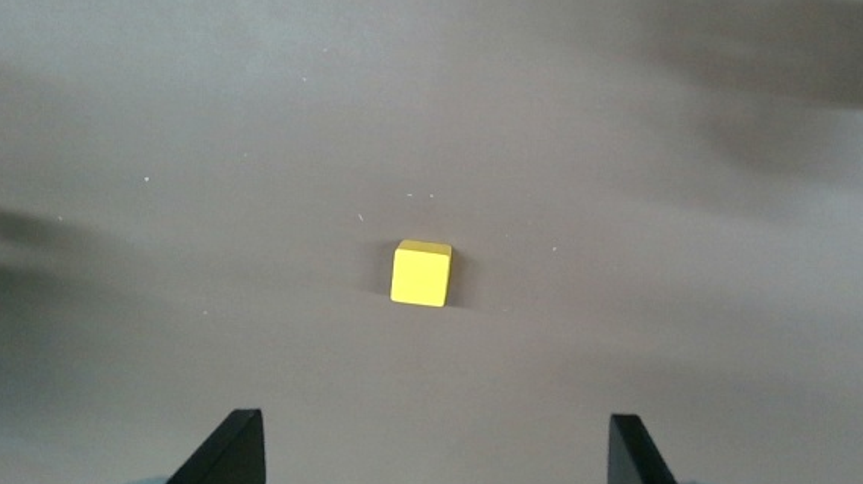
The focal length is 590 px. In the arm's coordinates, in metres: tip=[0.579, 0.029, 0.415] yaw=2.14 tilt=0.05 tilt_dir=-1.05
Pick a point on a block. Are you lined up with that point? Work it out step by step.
Block: pixel (423, 272)
Where the gripper would land: (488, 227)
Offset right in the picture ≈ -0.059 m
Offset up in the picture ≈ -0.036 m
Picture right, in the arm's axes = (cos(yaw), sin(yaw)) = (cos(2.14), sin(2.14)) = (-0.539, 0.842)
Picture up, in the arm's axes = (-sin(yaw), cos(yaw)) = (-0.842, -0.539)
Move = offset right · picture right + offset up · picture up = -0.059 · (-0.539, 0.842) + (-0.036) · (-0.842, -0.539) = (0.062, -0.030) m
New position = tip + move = (0.579, 0.029) + (0.062, -0.030) = (0.641, -0.001) m
Distance to move = √(0.062² + (-0.030)²) = 0.069 m
Lined up (within 0.02 m)? 0.069 ≥ 0.02, so no
